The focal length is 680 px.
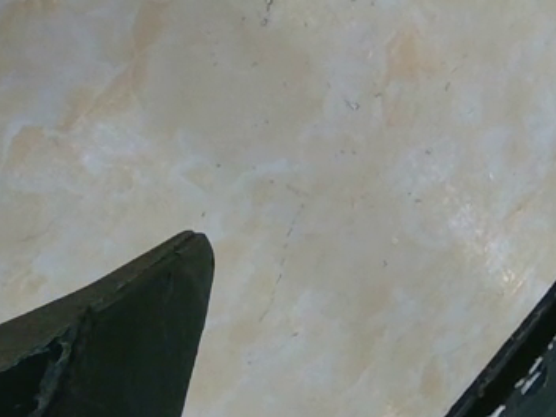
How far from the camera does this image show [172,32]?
22.0 cm

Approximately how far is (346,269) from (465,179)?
0.228 feet

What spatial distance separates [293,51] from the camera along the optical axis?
0.241 metres

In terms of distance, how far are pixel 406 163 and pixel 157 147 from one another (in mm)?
106

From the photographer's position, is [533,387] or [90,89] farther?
[533,387]

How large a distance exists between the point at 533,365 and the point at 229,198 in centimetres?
23.0

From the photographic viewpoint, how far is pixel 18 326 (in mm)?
104

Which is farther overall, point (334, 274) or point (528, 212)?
point (528, 212)

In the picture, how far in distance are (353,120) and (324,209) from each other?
3.7 centimetres

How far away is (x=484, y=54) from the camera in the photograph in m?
0.281

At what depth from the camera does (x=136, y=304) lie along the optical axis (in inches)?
4.58

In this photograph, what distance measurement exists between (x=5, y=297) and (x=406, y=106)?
0.514ft

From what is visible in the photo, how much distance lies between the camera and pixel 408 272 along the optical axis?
0.307 metres

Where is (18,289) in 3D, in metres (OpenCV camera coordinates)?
(-0.078, 0.025, 0.230)

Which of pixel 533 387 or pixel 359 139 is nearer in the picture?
pixel 359 139

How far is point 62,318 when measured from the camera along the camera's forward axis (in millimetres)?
104

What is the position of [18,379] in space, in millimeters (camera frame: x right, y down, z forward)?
(-28, 19, 84)

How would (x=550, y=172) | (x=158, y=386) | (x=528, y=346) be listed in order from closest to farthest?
(x=158, y=386) < (x=550, y=172) < (x=528, y=346)

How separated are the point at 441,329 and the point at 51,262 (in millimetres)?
186

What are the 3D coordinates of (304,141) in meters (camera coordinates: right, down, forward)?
(0.010, -0.025, 0.256)

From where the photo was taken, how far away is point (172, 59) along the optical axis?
224 mm

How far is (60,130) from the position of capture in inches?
8.53

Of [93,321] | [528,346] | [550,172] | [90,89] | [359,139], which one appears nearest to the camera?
[93,321]
